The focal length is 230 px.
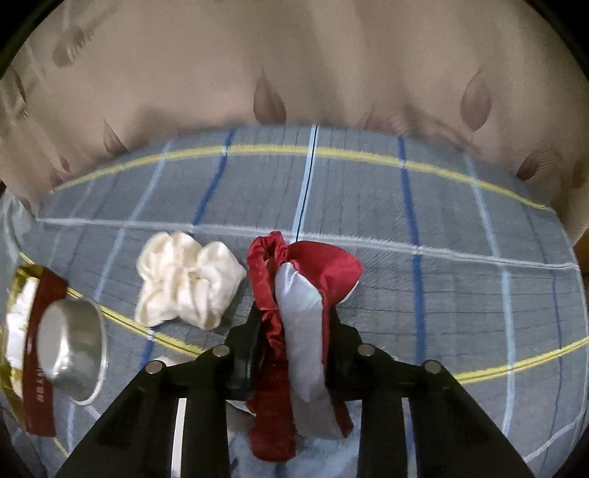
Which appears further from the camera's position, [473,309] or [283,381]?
[473,309]

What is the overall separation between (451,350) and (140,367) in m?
0.250

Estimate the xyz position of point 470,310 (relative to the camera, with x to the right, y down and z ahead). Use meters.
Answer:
(0.148, 0.051, 0.141)

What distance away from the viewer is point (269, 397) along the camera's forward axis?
0.087 meters

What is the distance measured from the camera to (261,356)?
87 millimetres

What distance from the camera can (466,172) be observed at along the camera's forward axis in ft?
0.709

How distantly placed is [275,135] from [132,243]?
21.0cm

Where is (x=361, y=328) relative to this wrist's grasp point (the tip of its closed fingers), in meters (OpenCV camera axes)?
(0.047, 0.019, 0.020)

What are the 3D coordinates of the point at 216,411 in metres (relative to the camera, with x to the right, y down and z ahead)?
(-0.022, 0.046, 0.050)

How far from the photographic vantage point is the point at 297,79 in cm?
19.8

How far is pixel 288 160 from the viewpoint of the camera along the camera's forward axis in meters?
0.236

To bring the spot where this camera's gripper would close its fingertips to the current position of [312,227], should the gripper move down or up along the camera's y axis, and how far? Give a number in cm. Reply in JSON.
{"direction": "up", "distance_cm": 5.6}

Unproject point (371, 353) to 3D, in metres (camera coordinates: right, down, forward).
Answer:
(0.029, 0.039, 0.075)

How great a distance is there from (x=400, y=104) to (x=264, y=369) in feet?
0.963

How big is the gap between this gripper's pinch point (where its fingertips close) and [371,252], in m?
0.086

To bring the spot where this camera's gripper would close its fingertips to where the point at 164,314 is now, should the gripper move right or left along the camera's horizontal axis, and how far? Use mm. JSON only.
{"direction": "left", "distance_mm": 93}

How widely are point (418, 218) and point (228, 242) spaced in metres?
0.179

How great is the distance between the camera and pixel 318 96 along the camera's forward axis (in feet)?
0.702

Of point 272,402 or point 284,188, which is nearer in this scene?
point 272,402

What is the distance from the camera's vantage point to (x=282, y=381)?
3.54 inches

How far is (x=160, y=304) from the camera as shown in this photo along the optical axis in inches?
5.49

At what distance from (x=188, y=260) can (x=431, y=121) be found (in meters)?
0.312

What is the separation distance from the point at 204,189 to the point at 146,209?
0.082 metres

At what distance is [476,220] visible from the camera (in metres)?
0.185

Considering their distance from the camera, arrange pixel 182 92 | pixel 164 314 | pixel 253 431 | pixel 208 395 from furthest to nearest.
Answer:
1. pixel 182 92
2. pixel 164 314
3. pixel 253 431
4. pixel 208 395

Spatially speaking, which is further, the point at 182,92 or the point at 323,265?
the point at 182,92

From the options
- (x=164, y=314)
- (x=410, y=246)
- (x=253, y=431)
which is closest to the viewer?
(x=253, y=431)
